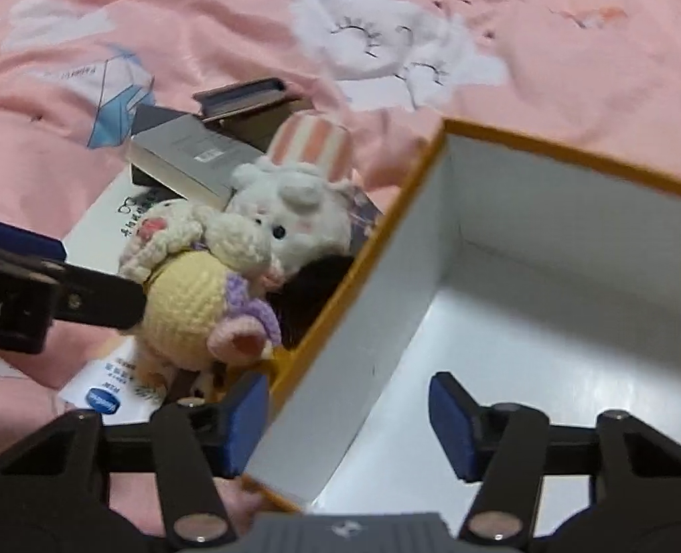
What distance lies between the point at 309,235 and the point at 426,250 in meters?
0.072

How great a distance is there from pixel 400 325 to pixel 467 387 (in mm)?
55

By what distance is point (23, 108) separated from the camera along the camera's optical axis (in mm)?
341

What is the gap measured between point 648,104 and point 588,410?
0.229 m

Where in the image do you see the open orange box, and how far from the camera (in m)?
(592, 321), 0.289 m

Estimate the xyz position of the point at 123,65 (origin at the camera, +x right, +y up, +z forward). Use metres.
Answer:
(-0.207, 0.199, 0.423)

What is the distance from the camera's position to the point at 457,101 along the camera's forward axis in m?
0.370

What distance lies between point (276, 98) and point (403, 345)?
0.191 meters

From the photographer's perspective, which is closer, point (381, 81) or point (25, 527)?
point (25, 527)

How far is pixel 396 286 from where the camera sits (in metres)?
0.268

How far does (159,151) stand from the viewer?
0.310 meters

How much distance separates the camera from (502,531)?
0.182ft

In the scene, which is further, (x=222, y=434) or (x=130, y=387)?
(x=130, y=387)

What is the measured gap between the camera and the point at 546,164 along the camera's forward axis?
0.248 meters

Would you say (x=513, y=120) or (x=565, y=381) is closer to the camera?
(x=565, y=381)

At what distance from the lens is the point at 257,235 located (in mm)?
231

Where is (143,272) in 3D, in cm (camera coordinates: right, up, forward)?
(-8.8, 0.1, 21.6)

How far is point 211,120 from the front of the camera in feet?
1.146
